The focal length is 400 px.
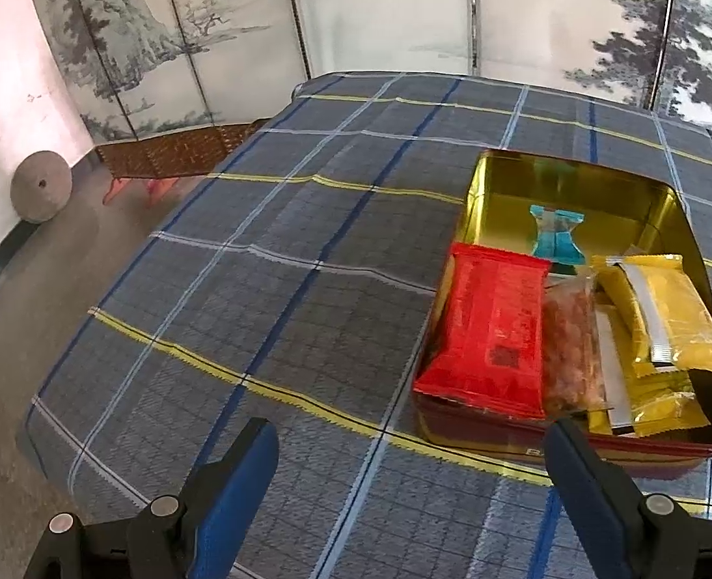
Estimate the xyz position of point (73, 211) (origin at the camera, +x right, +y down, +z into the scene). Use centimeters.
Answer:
(-178.9, -50.6, 202.6)

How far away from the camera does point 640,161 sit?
0.357 m

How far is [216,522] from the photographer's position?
2.69 inches

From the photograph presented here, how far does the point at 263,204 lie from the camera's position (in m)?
0.393

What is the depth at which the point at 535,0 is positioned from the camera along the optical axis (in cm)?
72.4

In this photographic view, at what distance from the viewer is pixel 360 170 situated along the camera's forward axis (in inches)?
15.85

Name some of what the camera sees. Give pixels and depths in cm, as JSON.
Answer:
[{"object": "plaid tablecloth", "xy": [283, 289], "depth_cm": 30.8}]

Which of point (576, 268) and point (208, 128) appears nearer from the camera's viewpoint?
point (576, 268)

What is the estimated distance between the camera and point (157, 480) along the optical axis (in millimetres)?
217

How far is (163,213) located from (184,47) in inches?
30.45

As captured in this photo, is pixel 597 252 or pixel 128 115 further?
pixel 128 115

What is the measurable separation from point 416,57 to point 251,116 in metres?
0.643

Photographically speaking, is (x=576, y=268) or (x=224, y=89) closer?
(x=576, y=268)

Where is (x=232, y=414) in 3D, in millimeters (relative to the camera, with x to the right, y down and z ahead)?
(-82, 79, 242)

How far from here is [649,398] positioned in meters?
0.156

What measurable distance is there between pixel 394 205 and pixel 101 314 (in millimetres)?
298

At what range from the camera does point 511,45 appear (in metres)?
0.847

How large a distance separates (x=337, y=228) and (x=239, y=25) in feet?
3.640
